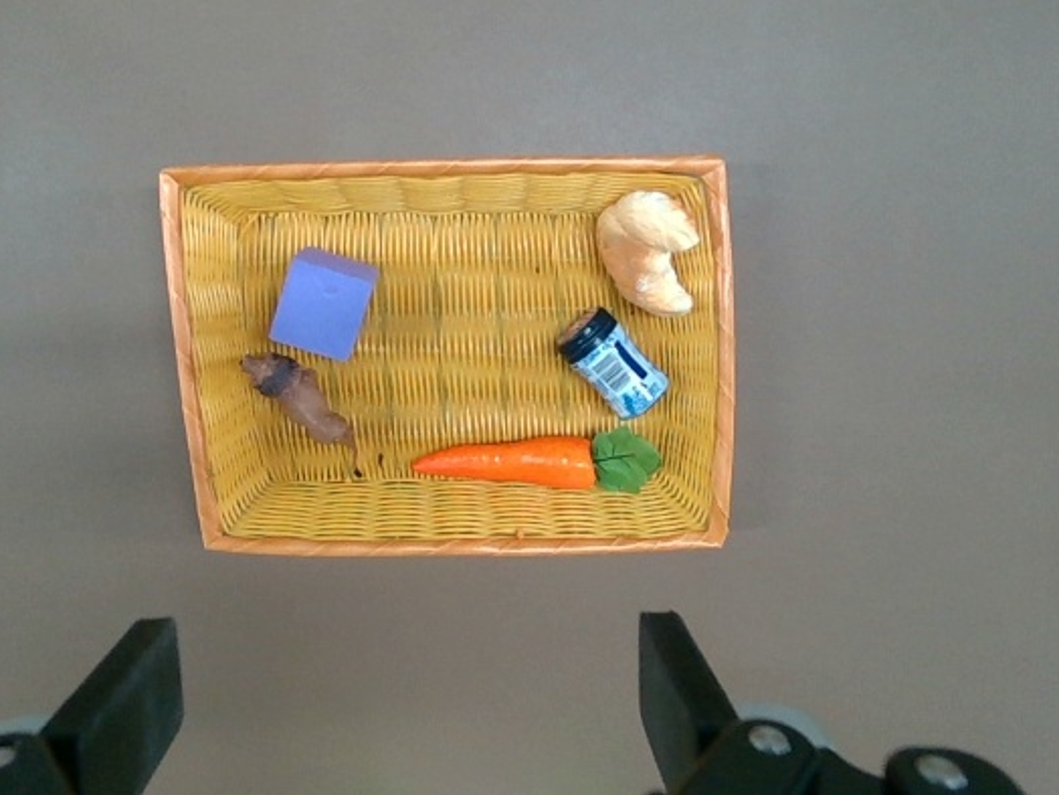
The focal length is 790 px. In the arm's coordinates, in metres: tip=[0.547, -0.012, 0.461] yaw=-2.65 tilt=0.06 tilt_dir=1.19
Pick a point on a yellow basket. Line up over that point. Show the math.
Yellow basket: pixel (186, 357)
Going straight down, the gripper lands at: (472, 327)
Offset right in the picture ≈ -0.201 m
Offset up in the picture ≈ -0.010 m
Picture right, in the arm's axes = (cos(yaw), sin(yaw)) = (cos(-2.65), sin(-2.65)) = (-0.882, -0.472)
Picture up, in the arm's axes = (-sin(yaw), cos(yaw)) = (0.472, -0.882)
Move = offset right × picture right + offset up × picture up = -0.201 × (-0.882, -0.472) + (-0.010) × (0.472, -0.882) = (0.173, 0.104) m
New position = tip + move = (0.547, -0.012) + (0.173, 0.104) = (0.720, 0.092) m
Length of the move = √(0.173² + 0.104²) = 0.202 m
Lined up already (within 0.02 m)? 0.202 ≥ 0.02, so no
